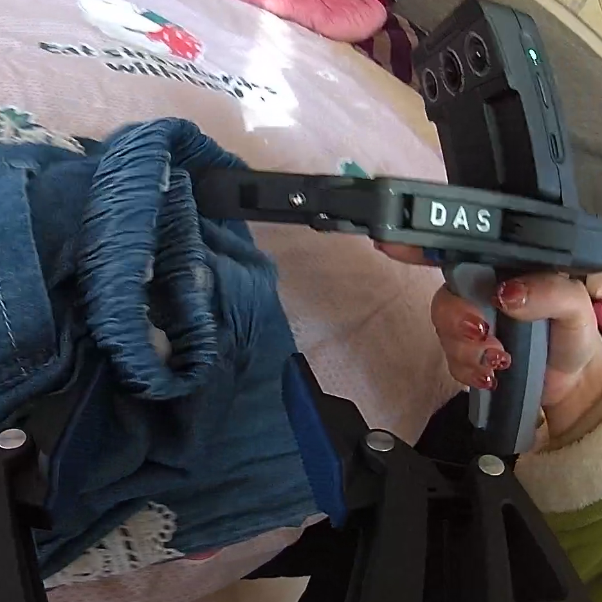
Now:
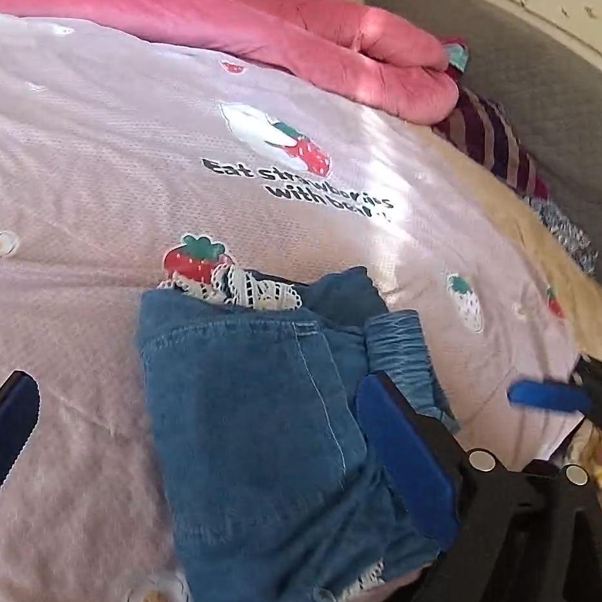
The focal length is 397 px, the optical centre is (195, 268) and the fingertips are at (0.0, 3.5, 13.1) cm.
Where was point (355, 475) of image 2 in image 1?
[45, 358]
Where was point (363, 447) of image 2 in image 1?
[44, 311]
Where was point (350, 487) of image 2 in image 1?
[35, 373]
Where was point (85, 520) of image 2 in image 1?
out of view
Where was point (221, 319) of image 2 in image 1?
out of view
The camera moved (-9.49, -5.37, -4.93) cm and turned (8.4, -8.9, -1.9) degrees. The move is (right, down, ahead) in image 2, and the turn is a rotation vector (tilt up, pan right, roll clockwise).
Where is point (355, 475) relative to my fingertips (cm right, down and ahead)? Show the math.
In image 1: (45, 358)
Lens distortion: too large to triangulate
Estimated depth ≈ 15.0 cm
Right of the camera ≈ 7.2 cm
Down from the camera ≈ 9.3 cm
From the fingertips = (right, down, depth) − fingertips = (7.2, 9.3, 15.0) − (0.0, 3.5, 13.1) = (7.2, 5.8, 1.9) cm
Would the fingertips close on that exact spot? no
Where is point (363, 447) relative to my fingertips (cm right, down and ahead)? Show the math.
In image 1: (44, 311)
Lens distortion: too large to triangulate
Estimated depth ≈ 15.7 cm
Right of the camera ≈ 7.7 cm
Down from the camera ≈ 8.2 cm
From the fingertips = (right, down, depth) − fingertips = (7.7, 8.2, 15.7) − (0.0, 3.5, 13.1) = (7.7, 4.7, 2.6) cm
Would the fingertips close on that exact spot? no
